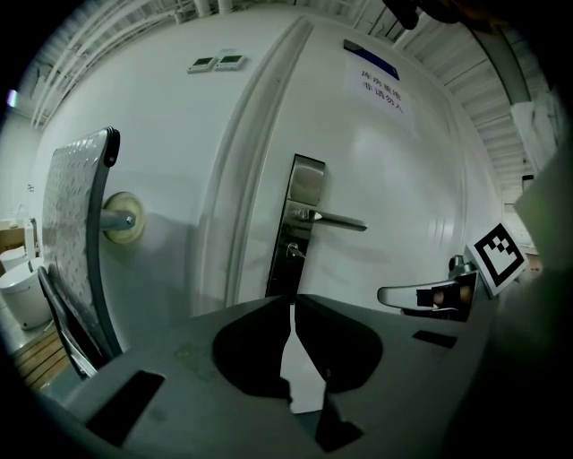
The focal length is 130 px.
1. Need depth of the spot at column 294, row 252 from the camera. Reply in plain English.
27.1cm from the camera.
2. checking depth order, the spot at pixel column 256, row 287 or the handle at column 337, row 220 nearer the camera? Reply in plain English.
It's the handle at column 337, row 220.
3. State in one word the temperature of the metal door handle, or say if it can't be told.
Unknown
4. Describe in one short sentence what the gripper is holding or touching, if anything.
The gripper doesn't appear to be holding anything.
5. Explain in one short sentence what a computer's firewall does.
A firewall monitors network traffic and blocks connections that break its security rules.
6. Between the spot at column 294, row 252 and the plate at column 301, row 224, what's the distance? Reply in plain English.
My estimate is 5.8cm.
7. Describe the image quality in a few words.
Slightly soft, with fisheye distortion and dark corners.
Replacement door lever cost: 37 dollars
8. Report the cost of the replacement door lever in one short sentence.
The replacement door lever costs 37 dollars.
